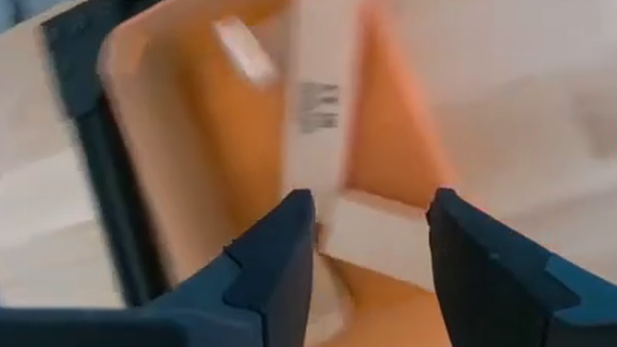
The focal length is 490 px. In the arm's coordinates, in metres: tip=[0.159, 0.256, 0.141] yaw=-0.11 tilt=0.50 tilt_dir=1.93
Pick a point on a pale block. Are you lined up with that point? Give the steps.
Pale block: pixel (376, 229)
Going straight down, the gripper lands at: (407, 199)
Offset right in the image: about -0.013 m
Offset up in the image: about -0.012 m
Image right, in the arm's axes = (cos(yaw), sin(yaw)) = (cos(-0.11), sin(-0.11)) = (0.994, -0.110)
Image up, in the arm's axes = (-sin(yaw), cos(yaw)) = (0.110, 0.994)
Move = offset right * image right + offset up * image up = -0.013 * (0.994, -0.110) + (-0.012) * (0.110, 0.994) = (-0.014, -0.010) m
New position = tip + move = (0.159, 0.256) + (-0.014, -0.010) = (0.145, 0.246) m
Distance to move = sqrt((-0.014)^2 + (-0.010)^2) = 0.017 m
Lined up (within 0.02 m)? 0.017 < 0.02, so yes
